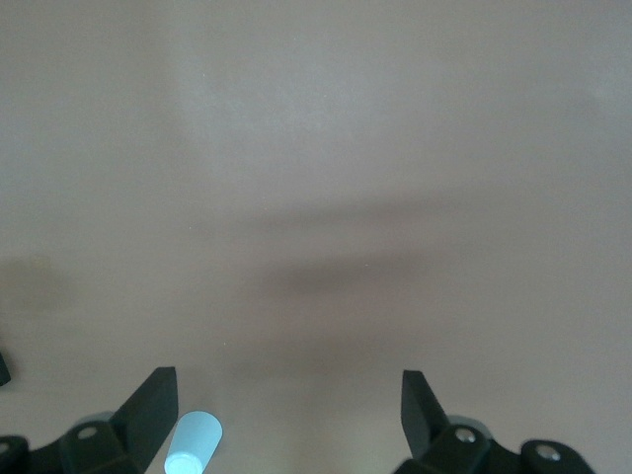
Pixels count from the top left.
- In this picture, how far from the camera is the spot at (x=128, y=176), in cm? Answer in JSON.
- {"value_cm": 54.4}
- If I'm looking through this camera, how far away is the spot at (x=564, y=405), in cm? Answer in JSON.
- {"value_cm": 63.0}
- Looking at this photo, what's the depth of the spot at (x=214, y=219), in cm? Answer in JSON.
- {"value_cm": 55.9}
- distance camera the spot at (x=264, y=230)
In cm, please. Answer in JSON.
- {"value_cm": 56.3}
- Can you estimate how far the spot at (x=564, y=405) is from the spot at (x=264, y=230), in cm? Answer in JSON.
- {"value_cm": 57.3}
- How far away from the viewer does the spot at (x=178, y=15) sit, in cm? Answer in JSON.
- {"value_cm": 49.8}
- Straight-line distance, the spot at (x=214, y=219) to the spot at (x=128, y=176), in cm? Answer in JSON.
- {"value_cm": 13.6}
